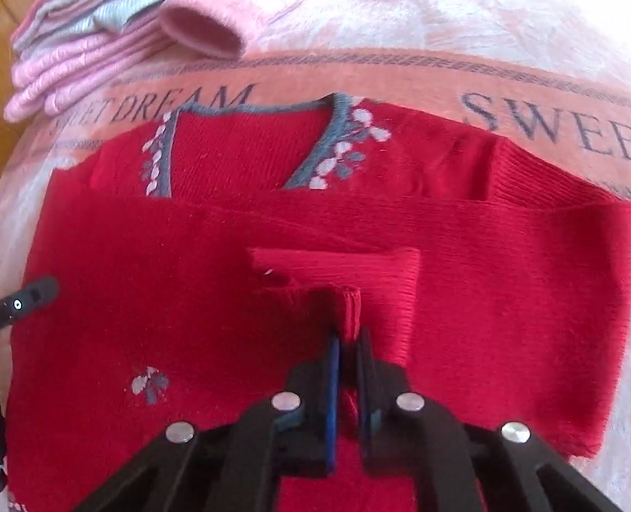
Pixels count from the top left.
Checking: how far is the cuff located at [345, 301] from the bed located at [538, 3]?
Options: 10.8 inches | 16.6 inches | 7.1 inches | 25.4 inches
16.6 inches
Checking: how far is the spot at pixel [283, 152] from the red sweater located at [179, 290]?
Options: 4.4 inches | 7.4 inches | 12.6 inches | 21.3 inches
4.4 inches
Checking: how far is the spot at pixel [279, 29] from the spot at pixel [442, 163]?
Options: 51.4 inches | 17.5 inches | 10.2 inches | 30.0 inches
10.2 inches
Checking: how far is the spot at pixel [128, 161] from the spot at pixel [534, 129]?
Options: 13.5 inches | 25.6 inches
13.5 inches
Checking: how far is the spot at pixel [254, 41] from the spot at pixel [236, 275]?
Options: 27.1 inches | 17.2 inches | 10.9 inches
10.9 inches
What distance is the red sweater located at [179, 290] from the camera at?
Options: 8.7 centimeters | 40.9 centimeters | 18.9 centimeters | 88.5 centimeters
18.9 centimeters
